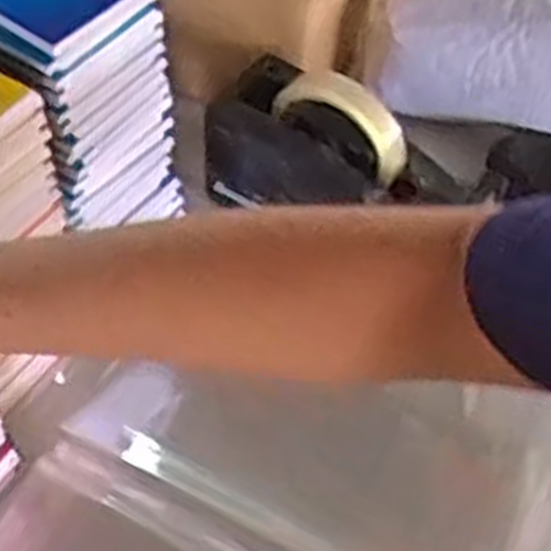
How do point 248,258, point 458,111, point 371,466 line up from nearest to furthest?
point 248,258, point 371,466, point 458,111

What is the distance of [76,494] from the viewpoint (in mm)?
622

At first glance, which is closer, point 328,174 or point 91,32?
point 91,32

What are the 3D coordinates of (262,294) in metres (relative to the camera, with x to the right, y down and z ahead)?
(-0.005, 0.007, 0.373)

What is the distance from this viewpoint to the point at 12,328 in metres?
0.359

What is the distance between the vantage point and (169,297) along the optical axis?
1.220 feet

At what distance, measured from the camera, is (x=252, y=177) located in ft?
2.317

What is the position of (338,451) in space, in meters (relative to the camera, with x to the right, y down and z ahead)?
(0.037, 0.103, 0.629)

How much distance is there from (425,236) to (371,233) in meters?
0.020

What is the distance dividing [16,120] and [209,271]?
0.672 feet

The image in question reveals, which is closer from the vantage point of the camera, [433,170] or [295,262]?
[295,262]

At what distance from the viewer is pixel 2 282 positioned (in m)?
0.358

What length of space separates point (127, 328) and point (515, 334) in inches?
5.34

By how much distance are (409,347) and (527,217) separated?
63mm

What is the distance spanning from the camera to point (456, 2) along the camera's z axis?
749mm

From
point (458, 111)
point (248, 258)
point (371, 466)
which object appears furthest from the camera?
point (458, 111)

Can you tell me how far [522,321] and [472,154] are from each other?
17.46 inches

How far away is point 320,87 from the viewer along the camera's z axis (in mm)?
663

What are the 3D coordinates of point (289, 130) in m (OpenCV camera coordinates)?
(0.009, -0.095, 0.687)

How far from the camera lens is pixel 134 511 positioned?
0.616 metres

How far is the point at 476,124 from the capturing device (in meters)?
0.778

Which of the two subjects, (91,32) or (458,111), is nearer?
(91,32)

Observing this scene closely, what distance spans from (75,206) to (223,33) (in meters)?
0.194
